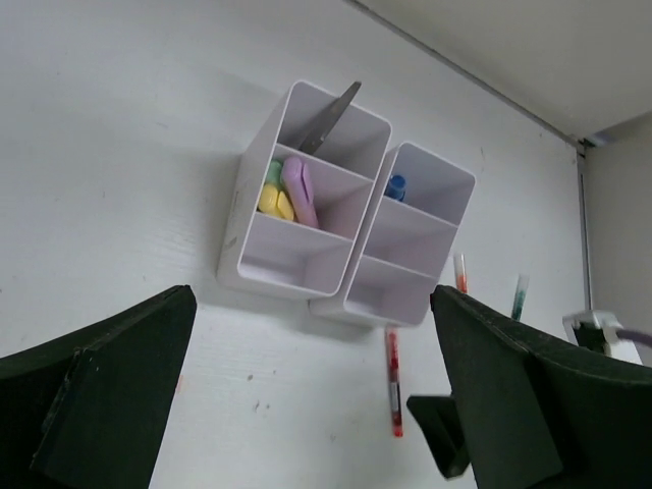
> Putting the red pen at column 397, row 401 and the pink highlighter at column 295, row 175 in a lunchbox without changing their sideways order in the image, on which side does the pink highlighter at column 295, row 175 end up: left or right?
left
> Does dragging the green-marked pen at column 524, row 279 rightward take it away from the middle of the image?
yes
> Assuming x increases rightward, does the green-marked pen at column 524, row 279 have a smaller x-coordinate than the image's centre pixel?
no
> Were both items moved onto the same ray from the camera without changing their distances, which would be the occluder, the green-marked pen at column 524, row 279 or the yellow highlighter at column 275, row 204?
the yellow highlighter
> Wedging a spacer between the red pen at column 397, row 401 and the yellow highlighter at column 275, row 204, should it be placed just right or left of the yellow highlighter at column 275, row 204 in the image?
right
